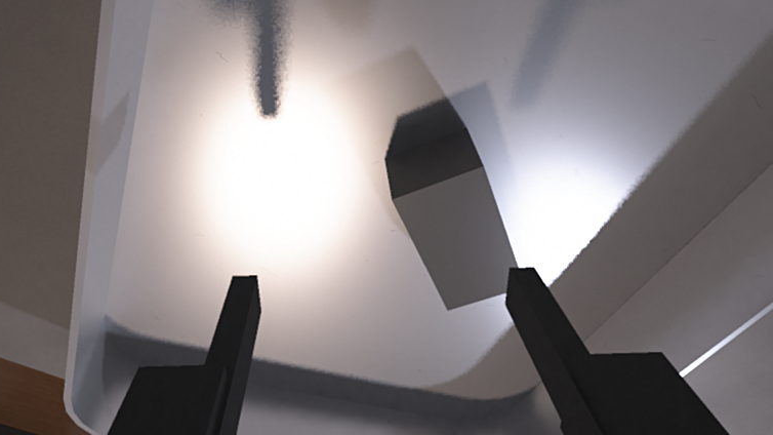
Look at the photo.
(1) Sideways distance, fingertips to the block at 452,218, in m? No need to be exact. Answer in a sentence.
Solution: In the left-right direction, the block at 452,218 is displaced from the claw by 0.02 m right.
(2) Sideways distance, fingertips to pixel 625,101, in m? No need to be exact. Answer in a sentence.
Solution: In the left-right direction, pixel 625,101 is displaced from the claw by 0.07 m right.
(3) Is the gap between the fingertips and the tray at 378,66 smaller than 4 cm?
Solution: No
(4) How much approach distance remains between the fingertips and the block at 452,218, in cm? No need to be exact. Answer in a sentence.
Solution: In the gripper's forward direction, the gap from the tips to the block at 452,218 measures 2 cm.
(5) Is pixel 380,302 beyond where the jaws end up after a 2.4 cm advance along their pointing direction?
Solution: Yes
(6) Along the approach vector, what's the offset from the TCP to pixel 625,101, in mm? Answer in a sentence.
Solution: The along-axis distance from the fingertips to pixel 625,101 works out to 38 mm.
